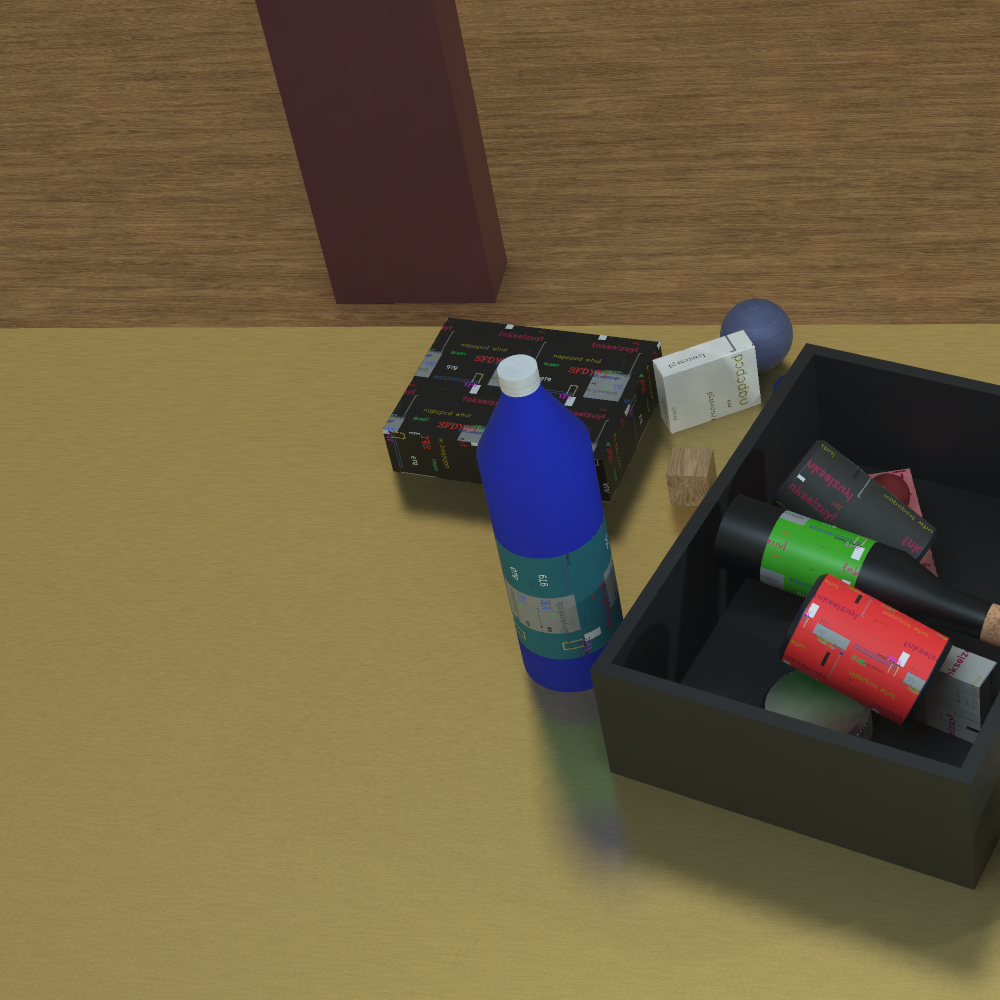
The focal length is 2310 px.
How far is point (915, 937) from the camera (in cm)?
165.9
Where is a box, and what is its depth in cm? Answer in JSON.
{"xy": [471, 392], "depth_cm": 209.8}
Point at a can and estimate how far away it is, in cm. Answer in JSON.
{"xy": [864, 649], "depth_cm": 168.5}
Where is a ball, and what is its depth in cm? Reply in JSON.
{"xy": [761, 329], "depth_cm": 208.9}
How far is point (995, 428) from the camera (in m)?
1.909
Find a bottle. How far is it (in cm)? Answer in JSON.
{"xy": [848, 558], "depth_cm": 176.5}
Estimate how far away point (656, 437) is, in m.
2.093
